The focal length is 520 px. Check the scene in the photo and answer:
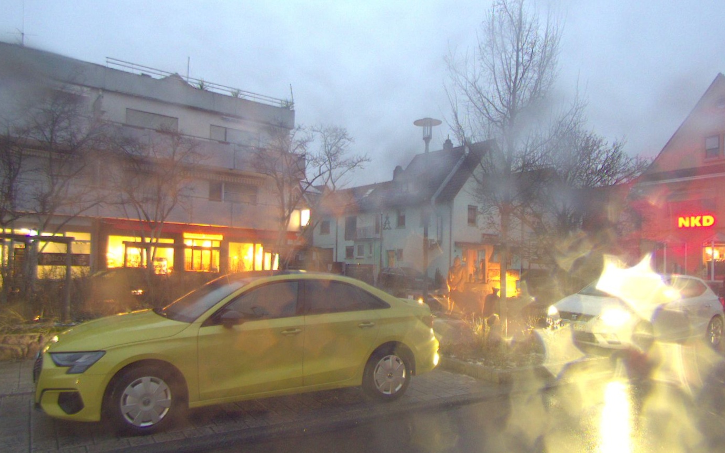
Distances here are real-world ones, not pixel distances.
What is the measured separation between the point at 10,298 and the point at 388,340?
263 inches

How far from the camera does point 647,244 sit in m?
35.3

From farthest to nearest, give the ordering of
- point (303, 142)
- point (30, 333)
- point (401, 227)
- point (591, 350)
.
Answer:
1. point (401, 227)
2. point (303, 142)
3. point (591, 350)
4. point (30, 333)

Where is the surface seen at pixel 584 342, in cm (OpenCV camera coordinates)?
(398, 201, 930)

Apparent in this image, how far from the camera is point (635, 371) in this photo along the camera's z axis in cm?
910

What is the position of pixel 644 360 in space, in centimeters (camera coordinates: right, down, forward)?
(465, 214, 859)

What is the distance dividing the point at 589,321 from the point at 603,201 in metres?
9.44

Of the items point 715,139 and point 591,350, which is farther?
point 715,139

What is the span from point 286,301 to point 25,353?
488cm

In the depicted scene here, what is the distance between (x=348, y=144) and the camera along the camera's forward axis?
10669mm

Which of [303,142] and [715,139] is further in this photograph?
[715,139]

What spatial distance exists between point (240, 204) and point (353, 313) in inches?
850

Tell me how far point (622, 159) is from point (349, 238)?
31122 millimetres

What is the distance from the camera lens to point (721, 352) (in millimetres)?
9403

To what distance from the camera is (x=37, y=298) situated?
880 centimetres

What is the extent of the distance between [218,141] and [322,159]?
16.3 m

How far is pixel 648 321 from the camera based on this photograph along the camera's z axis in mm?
9394

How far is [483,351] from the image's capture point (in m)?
7.98

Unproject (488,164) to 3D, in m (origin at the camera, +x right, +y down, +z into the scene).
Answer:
(1.98, -0.93, 8.32)

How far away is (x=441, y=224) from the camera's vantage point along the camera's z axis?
37551 millimetres

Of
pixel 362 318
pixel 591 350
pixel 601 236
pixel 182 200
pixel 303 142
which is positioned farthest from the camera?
pixel 182 200

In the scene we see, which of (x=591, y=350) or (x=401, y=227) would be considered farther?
(x=401, y=227)

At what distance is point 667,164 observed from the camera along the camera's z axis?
34.7 m
